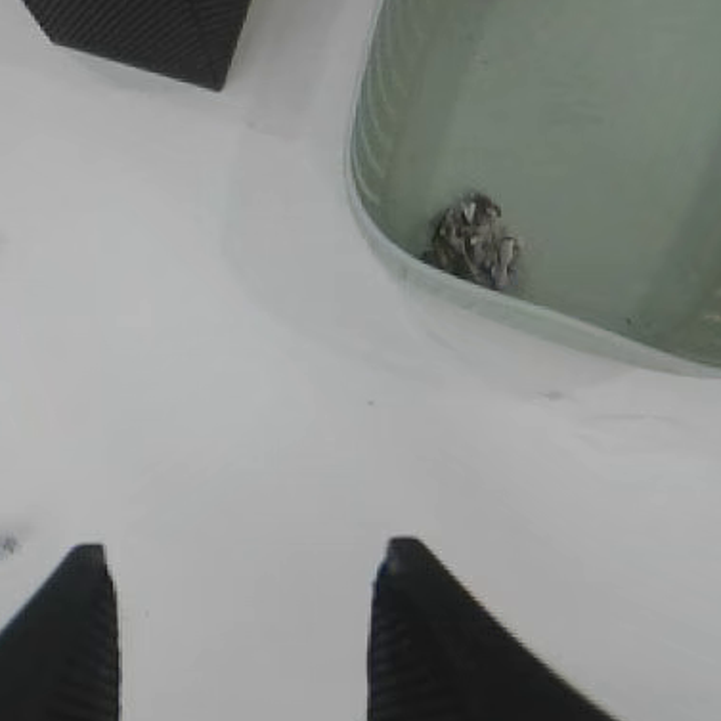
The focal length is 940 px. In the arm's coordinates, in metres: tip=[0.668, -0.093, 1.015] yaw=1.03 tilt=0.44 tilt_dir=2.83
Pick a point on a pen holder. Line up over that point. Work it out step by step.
Pen holder: at (163, 10)
Going straight down, the gripper lands at: (289, 442)
Gap right in the image ≈ -0.038 m
Gap up in the image ≈ 0.141 m
Image right, in the arm's axes = (cos(yaw), sin(yaw)) = (cos(1.03), sin(1.03)) = (0.515, 0.857)
Image up, in the arm's axes = (-sin(yaw), cos(yaw)) = (-0.857, 0.515)
Move = gap right × image right + gap up × image up = -0.038 × (0.515, 0.857) + 0.141 × (-0.857, 0.515) = (-0.140, 0.040) m
Goal = tip + move = (0.668, -0.093) + (-0.140, 0.040) = (0.528, -0.053) m
Length of the move = √((-0.140)² + 0.040²) = 0.146 m
Lined up to begin with (within 0.02 m)? 0.146 ≥ 0.02, so no
